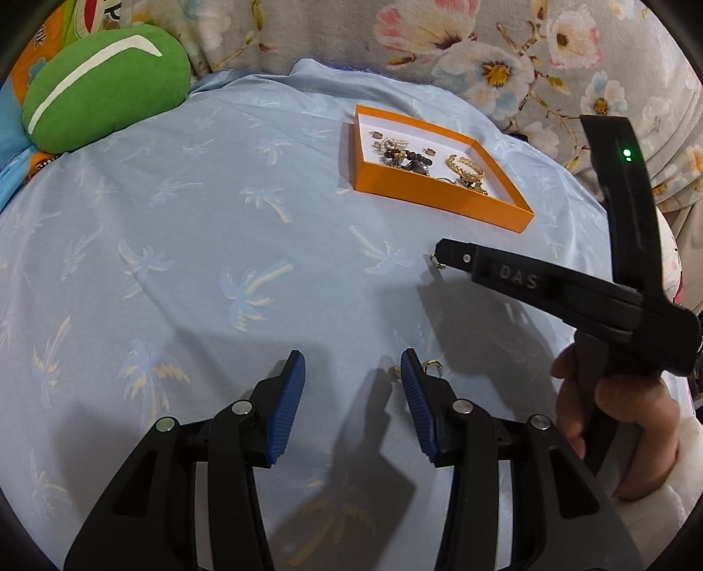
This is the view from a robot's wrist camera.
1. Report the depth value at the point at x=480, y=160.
358 millimetres.
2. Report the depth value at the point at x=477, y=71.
371 millimetres.
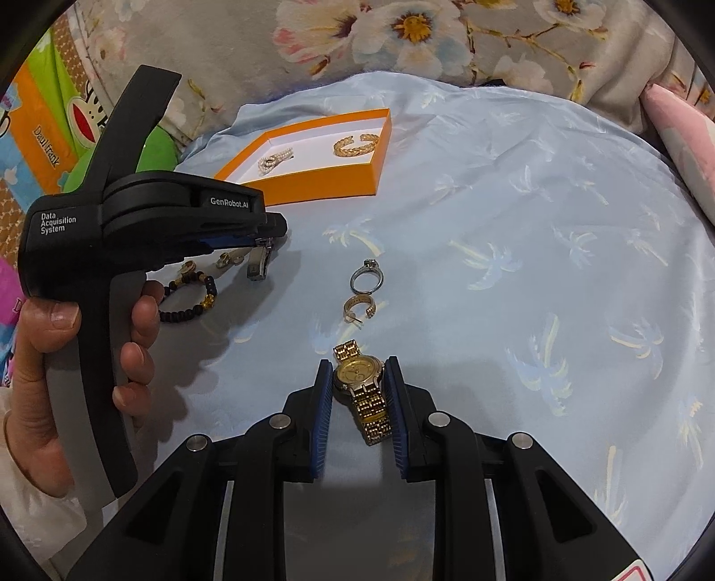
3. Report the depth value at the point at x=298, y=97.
409 millimetres.
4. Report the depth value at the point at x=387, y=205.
218 millimetres.
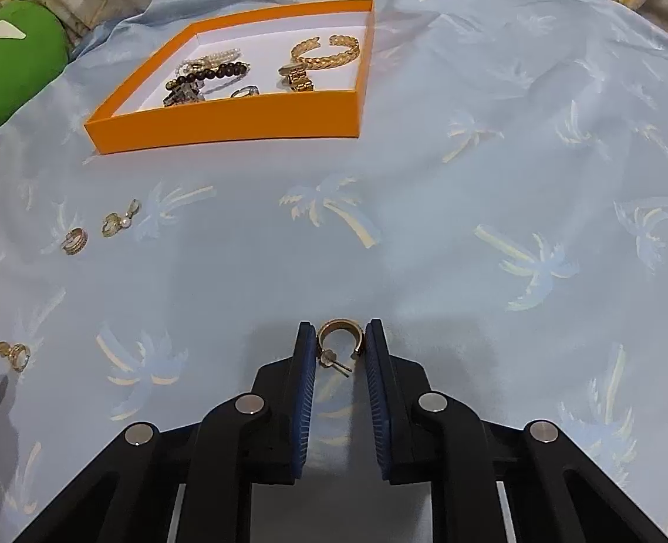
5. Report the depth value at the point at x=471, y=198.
165 millimetres.
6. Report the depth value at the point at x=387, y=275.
147 millimetres.
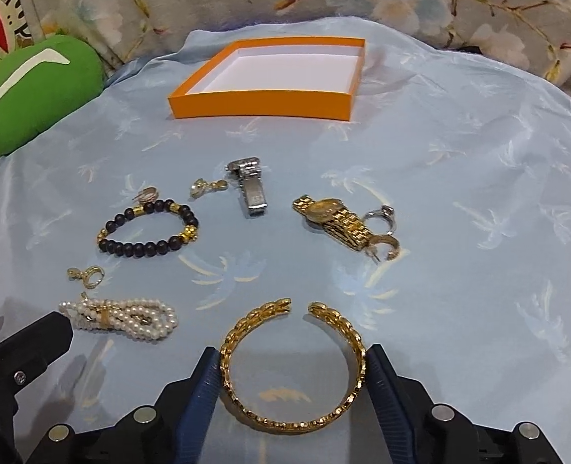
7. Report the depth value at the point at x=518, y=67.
413 millimetres.
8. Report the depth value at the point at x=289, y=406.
110 millimetres.
